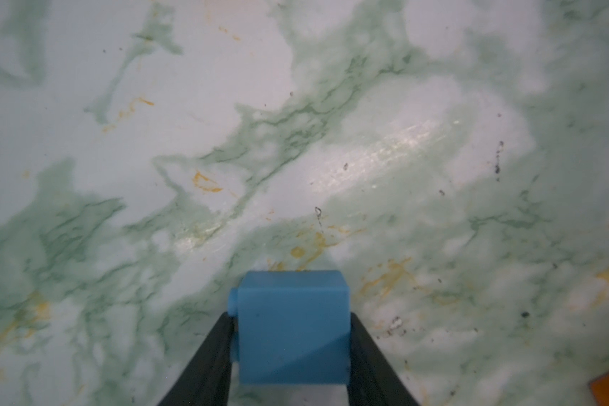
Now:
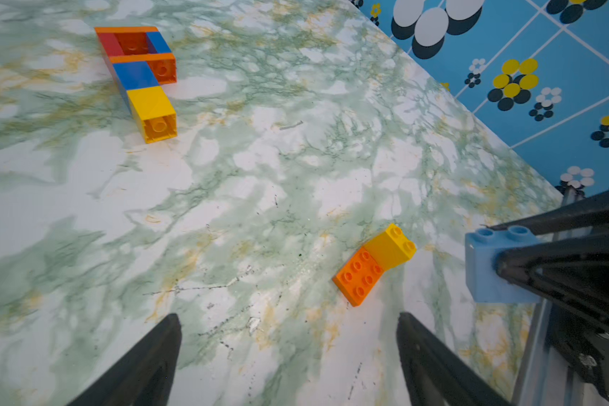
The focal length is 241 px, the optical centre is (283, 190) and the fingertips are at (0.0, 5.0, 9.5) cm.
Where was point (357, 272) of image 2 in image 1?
out of view
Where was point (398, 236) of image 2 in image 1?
out of view
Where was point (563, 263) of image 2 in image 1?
out of view
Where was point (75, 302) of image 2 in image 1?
[96, 323]
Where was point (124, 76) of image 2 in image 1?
out of view
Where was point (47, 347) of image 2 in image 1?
[71, 383]
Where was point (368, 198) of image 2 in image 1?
out of view
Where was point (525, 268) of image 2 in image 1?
out of view
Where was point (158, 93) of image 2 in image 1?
out of view
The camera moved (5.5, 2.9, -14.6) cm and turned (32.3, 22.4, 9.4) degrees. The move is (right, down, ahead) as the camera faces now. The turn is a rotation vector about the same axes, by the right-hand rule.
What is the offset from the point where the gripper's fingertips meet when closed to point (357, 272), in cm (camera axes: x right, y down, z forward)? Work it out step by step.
Same point in image 1: out of view, so can't triangulate
Depth: about 24.0 cm
Right of the camera: about 7.4 cm
Down from the camera: about 7.7 cm
From the fingertips = (right, down, depth) - fingertips = (7.4, 7.7, 24.0) - (0.0, 5.0, 9.5) = (7.4, 2.7, 14.5) cm
Is that point where the fingertips would close? no
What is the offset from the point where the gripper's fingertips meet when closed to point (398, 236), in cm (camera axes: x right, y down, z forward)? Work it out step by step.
Same point in image 1: out of view, so can't triangulate
Depth: about 22.5 cm
Right of the camera: about 10.7 cm
Down from the camera: about 4.1 cm
From the fingertips = (right, down, depth) - fingertips = (10.7, 4.1, 22.5) - (0.0, 5.0, 9.5) = (10.7, -0.9, 13.0) cm
Is that point where the fingertips would close? no
